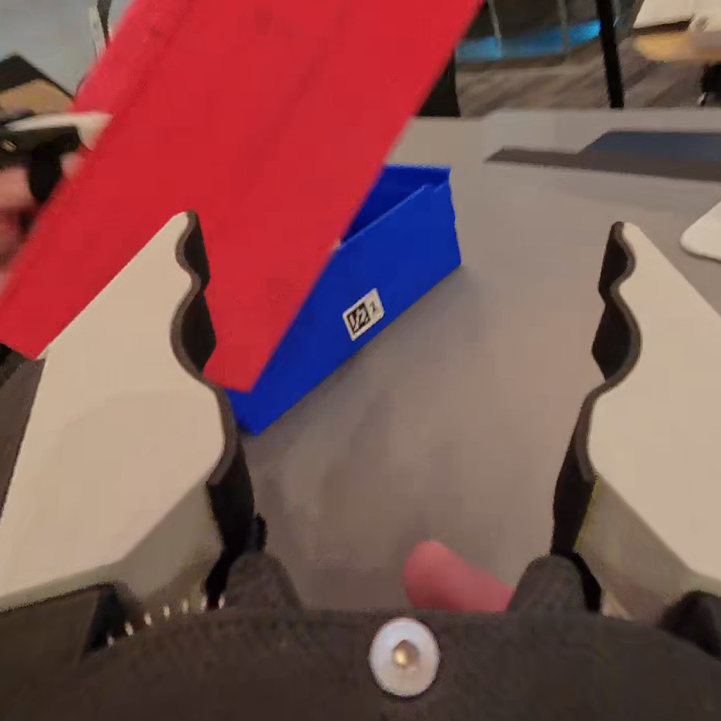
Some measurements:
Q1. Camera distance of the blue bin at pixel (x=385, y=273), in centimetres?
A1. 49.9 centimetres.

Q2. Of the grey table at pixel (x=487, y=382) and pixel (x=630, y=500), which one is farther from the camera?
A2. The grey table at pixel (x=487, y=382).

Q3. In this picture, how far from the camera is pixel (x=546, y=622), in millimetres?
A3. 56 millimetres.

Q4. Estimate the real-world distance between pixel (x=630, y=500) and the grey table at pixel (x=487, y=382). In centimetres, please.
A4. 36.4 centimetres.

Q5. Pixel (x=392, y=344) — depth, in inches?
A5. 20.0 inches.

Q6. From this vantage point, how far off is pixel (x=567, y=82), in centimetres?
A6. 303.1 centimetres.

